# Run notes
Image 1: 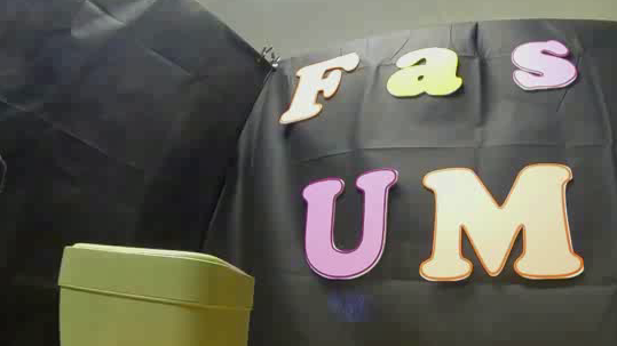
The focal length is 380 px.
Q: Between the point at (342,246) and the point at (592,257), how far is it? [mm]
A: 604 millimeters
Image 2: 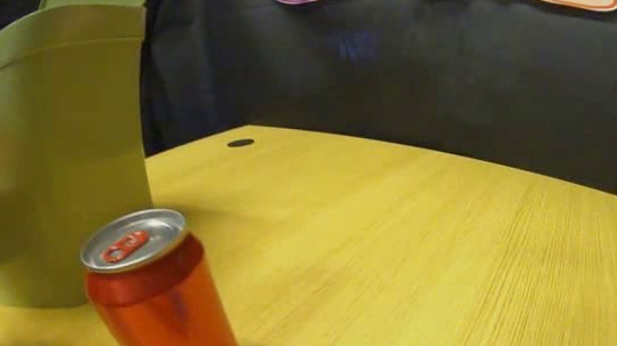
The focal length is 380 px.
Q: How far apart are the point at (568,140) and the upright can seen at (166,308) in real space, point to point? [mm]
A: 582 millimeters
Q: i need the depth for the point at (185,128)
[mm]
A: 972 millimeters
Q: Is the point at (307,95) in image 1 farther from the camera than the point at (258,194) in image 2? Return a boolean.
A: true
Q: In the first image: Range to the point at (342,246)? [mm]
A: 921 millimeters
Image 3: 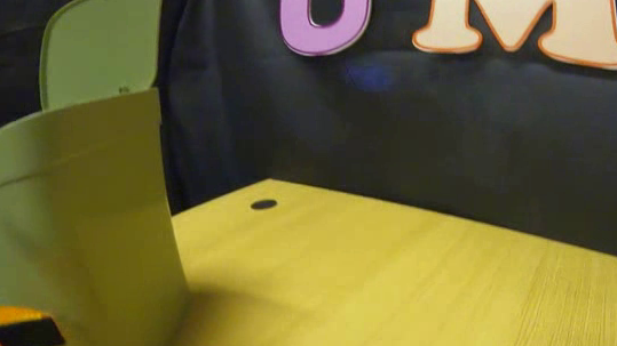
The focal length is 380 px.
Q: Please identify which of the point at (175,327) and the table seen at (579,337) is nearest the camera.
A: the table seen at (579,337)
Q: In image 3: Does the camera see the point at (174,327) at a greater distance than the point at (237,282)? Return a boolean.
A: false
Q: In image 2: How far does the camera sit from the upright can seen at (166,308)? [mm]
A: 140 millimeters
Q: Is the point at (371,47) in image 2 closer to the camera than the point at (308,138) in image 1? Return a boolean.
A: true
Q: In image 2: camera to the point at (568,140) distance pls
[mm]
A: 468 millimeters
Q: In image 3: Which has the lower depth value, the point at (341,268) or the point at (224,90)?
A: the point at (341,268)
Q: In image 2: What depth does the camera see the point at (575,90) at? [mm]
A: 438 millimeters
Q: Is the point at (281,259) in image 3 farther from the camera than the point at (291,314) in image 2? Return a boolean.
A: true
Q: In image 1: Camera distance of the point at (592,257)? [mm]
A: 532 millimeters
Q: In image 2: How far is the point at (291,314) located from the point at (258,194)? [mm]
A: 261 millimeters
